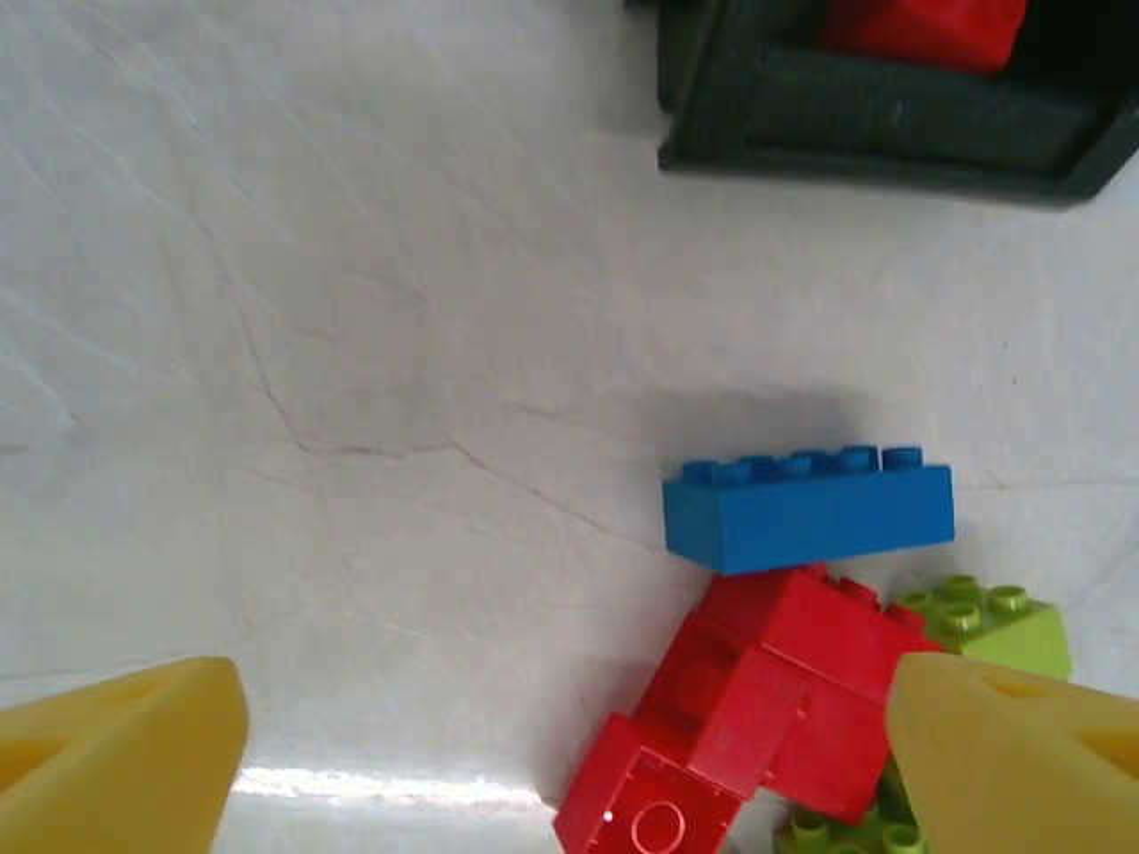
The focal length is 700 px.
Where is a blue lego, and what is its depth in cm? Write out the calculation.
Position in the image: (753, 515)
Edges: (666, 522), (951, 494)
Size in the image = sqrt((951 - 666)^2 + (522 - 494)^2) = 286 px
Real size ≈ 6.9 cm
Distance = focal length * real size / size in the image = 700 * 6.9 / 286 = 16.9 cm
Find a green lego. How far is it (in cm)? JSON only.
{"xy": [999, 627], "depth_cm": 17.5}
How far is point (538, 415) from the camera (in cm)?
17.6
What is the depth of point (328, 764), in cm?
16.3
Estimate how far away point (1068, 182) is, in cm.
17.3
